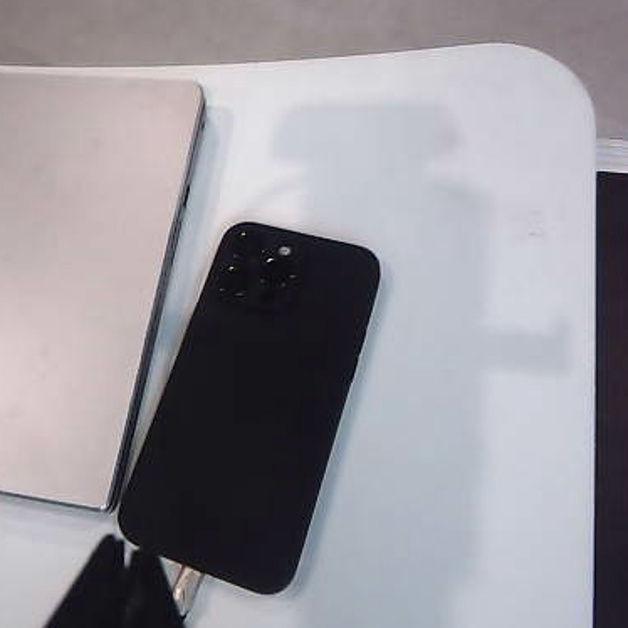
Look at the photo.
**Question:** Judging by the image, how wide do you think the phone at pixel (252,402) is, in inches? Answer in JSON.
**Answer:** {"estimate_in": 3.1}

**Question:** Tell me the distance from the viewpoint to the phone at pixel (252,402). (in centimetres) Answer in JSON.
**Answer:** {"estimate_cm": 33.9}

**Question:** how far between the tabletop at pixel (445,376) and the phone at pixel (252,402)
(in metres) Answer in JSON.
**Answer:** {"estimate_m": 0.088}

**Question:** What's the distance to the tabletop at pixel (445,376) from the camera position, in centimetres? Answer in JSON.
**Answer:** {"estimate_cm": 34.3}

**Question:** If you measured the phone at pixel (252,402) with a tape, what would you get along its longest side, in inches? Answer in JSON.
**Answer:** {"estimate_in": 6.4}

